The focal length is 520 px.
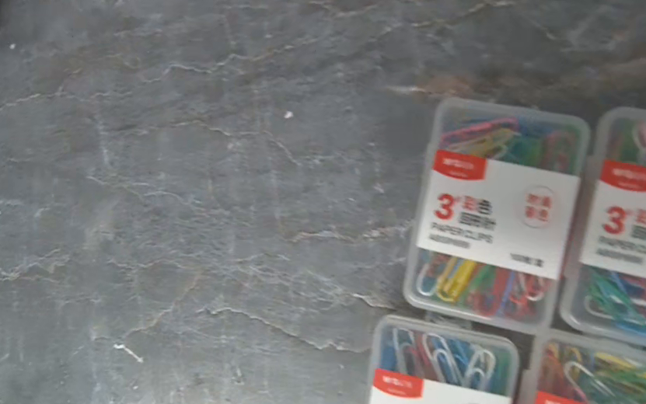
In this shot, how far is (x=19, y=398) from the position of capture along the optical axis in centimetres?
25.2

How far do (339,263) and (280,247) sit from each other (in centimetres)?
2.6

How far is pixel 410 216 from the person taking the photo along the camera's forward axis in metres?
0.205

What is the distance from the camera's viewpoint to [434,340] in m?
0.182

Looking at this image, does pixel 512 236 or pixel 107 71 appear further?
pixel 107 71

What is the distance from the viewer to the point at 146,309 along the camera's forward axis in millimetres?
235

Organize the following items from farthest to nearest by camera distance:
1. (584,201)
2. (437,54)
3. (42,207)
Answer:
1. (42,207)
2. (437,54)
3. (584,201)

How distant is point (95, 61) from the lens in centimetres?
24.2

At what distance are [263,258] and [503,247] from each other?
99 millimetres

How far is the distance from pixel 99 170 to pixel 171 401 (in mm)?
102

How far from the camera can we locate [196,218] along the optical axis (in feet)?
0.751

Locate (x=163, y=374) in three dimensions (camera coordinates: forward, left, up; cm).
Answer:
(23.3, 7.1, -7.3)

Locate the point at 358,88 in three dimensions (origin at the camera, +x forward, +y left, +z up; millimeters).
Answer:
(211, -15, 42)

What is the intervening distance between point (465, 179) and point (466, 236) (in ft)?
0.060

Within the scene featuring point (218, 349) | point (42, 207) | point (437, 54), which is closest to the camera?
point (437, 54)

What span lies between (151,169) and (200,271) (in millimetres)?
47

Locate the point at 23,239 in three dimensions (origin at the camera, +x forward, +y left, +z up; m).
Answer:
(0.251, 0.140, -0.017)

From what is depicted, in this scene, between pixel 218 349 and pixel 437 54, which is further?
pixel 218 349

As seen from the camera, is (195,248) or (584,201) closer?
(584,201)

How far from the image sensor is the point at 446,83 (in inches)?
7.97

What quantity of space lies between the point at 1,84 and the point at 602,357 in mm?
276

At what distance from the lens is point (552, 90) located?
0.632 ft

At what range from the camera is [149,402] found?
235mm
